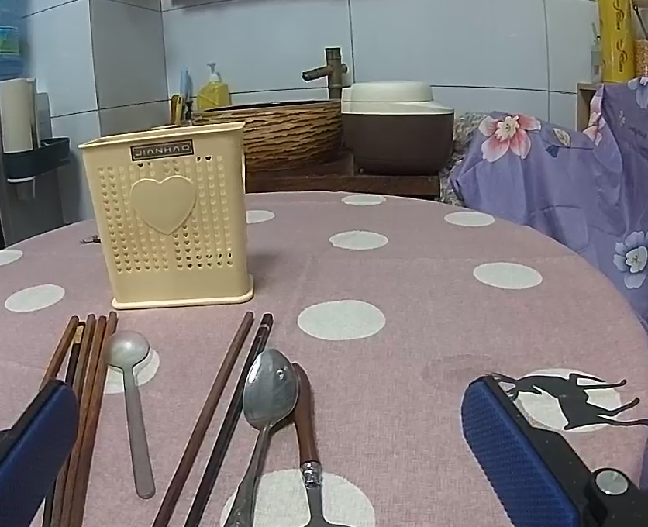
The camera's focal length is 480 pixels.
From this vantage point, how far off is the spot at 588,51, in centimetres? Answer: Somewhere near 118 centimetres.
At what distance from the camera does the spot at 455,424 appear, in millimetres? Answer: That's 260 millimetres.
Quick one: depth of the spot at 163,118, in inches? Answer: Looks like 54 inches.
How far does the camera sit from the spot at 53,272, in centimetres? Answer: Approximately 50 centimetres.
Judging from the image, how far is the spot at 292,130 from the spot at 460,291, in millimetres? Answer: Straight line: 672 millimetres.
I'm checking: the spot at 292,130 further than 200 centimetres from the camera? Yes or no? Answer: no
